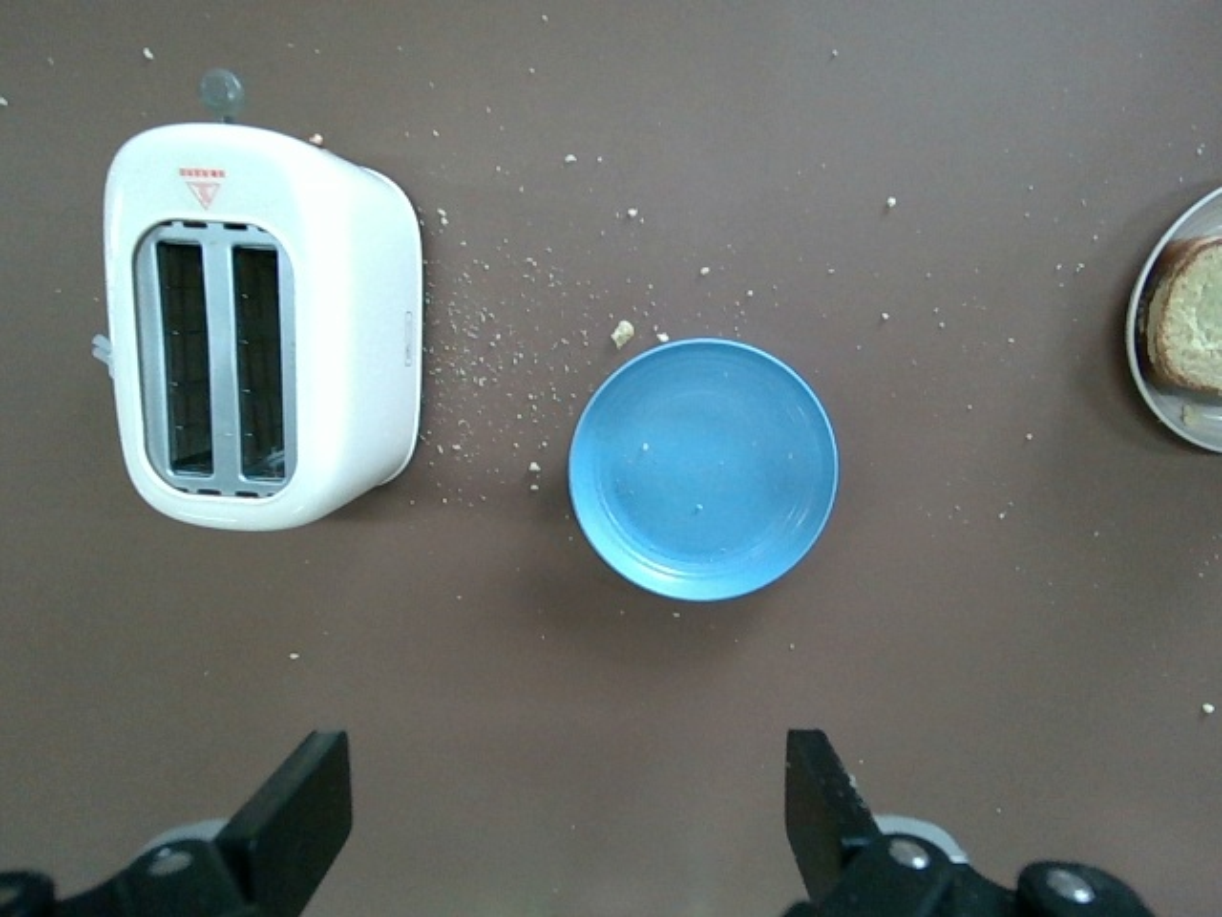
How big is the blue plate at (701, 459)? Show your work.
True span ≈ 19.6 cm
Edge pixels: (569, 469), (837, 469)
Span in the image = 837 − 569 = 268 px
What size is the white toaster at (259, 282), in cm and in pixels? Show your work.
True span ≈ 21.5 cm
Edge pixels: (259, 128), (259, 528)
Span in the image = 528 − 128 = 400 px
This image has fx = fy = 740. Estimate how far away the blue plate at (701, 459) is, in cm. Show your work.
Distance from the camera = focal length × true span ÷ span in the image = 740 × 19.6 ÷ 268 = 54.1 cm
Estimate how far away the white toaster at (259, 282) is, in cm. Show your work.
Distance from the camera = focal length × true span ÷ span in the image = 740 × 21.5 ÷ 400 = 39.8 cm
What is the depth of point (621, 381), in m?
0.535
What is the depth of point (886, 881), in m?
0.098
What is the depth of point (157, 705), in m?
0.623
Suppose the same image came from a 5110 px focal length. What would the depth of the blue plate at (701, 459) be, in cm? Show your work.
Distance from the camera = focal length × true span ÷ span in the image = 5110 × 19.6 ÷ 268 = 373.7 cm
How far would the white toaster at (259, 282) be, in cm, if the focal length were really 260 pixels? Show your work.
Distance from the camera = focal length × true span ÷ span in the image = 260 × 21.5 ÷ 400 = 14.0 cm
